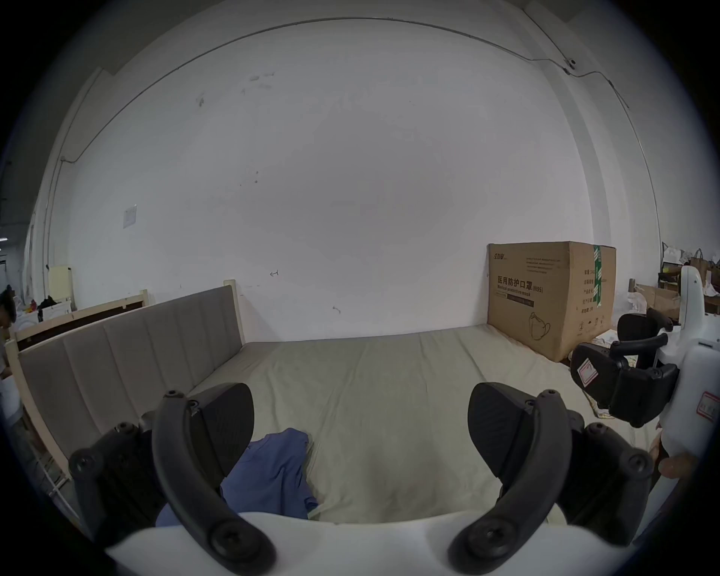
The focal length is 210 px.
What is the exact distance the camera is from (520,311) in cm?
87.6

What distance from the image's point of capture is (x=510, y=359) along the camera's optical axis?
0.720 m

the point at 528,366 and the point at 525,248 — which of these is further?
the point at 525,248

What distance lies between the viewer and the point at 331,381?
72.8cm

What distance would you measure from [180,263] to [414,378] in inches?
59.16

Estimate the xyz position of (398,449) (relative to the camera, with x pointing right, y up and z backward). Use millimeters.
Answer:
(89, -372, -399)

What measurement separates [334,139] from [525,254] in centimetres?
117.0

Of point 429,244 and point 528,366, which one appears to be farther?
point 429,244

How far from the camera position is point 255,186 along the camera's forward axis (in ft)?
3.377

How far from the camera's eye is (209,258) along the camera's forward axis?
1.075 metres

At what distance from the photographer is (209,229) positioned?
1.050 m

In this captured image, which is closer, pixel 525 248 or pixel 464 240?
pixel 525 248

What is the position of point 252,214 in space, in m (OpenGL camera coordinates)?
(-0.604, 0.419, -1.053)

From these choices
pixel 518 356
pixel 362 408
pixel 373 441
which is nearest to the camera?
pixel 373 441

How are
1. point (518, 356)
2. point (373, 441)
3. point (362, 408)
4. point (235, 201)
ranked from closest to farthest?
point (373, 441), point (362, 408), point (518, 356), point (235, 201)

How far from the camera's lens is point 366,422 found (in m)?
0.504

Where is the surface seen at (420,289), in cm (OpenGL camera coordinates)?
(33.0, -0.4, -114.8)

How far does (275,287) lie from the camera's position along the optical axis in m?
1.117

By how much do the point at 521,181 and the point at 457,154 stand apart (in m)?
0.507

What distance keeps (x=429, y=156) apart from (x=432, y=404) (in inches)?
48.17

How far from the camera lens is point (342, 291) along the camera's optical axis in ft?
3.716

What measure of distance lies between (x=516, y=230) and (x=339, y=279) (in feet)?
3.816

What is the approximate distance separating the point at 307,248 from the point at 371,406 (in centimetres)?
82.8
